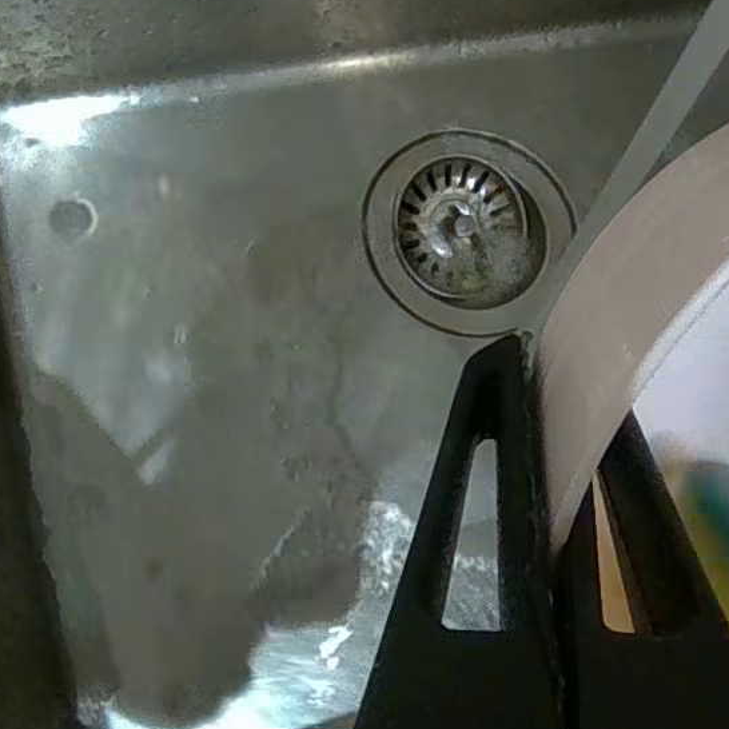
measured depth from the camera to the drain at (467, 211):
45.9 cm
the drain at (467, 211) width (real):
9.9 cm
